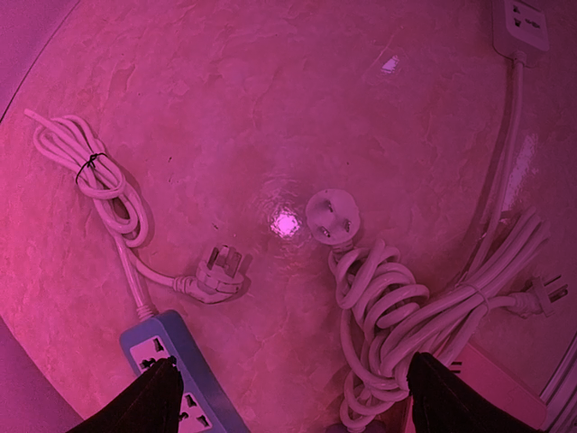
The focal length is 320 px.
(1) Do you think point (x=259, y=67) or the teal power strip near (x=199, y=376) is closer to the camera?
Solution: The teal power strip near (x=199, y=376)
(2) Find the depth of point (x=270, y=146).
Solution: Approximately 24.8 centimeters
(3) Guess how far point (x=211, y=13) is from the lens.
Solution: Approximately 27.0 centimeters
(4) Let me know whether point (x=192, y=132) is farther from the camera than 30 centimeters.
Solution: No
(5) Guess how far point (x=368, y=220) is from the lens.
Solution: Approximately 23.2 centimeters
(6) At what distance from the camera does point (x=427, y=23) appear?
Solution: Approximately 24.1 centimeters
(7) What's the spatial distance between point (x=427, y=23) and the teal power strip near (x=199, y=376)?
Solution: Approximately 36.3 centimeters
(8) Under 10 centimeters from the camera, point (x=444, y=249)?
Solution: No
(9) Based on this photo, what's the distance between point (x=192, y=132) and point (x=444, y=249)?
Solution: Approximately 22.6 centimeters
